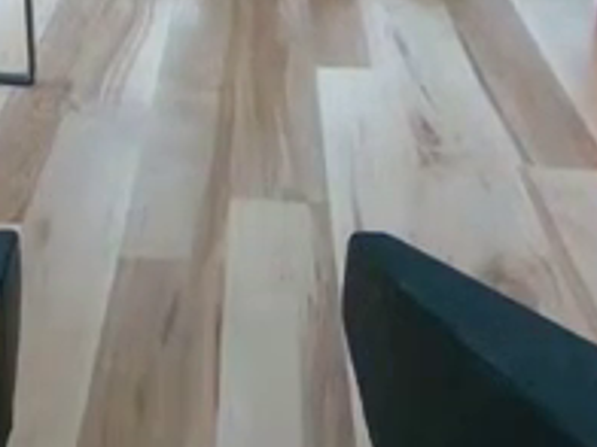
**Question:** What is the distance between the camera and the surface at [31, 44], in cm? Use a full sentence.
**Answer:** The range from the camera to the surface at [31, 44] is 54.3 cm.

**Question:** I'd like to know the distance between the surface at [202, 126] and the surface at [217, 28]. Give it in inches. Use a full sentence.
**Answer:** A straight line from the surface at [202, 126] to the surface at [217, 28] would be 5.0 in long.

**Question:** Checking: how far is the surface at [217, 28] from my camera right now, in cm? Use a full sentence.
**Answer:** The surface at [217, 28] appears at a camera distance of 61.1 cm.

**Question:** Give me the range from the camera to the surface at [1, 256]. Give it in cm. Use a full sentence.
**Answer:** The z-distance from the camera to the surface at [1, 256] is 9.4 cm.

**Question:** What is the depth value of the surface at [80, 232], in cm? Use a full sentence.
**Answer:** Relative to the camera, the surface at [80, 232] sits at a depth of 41.7 cm.

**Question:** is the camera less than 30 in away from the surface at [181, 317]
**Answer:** yes

